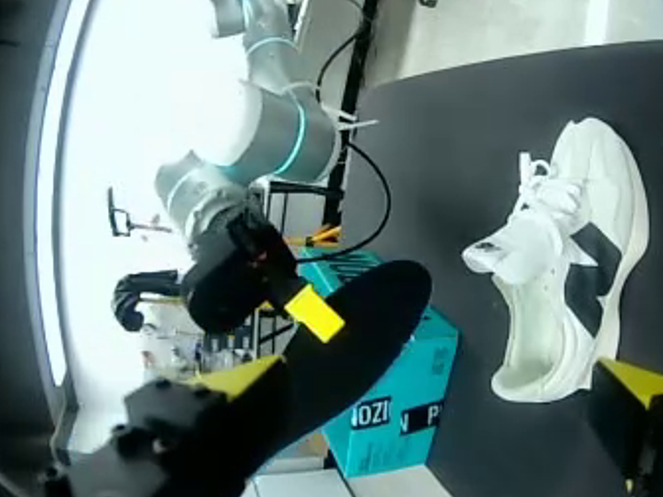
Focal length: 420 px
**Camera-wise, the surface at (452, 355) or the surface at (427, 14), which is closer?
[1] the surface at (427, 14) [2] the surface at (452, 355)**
2

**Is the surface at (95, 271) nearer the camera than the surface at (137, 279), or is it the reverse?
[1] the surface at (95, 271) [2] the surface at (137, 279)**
2

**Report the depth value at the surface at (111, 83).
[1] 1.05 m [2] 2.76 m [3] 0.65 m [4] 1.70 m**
2

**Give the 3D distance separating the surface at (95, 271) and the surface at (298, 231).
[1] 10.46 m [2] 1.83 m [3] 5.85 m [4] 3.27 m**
2

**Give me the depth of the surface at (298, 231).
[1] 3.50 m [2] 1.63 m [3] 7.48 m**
1

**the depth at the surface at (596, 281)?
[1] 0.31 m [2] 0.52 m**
1

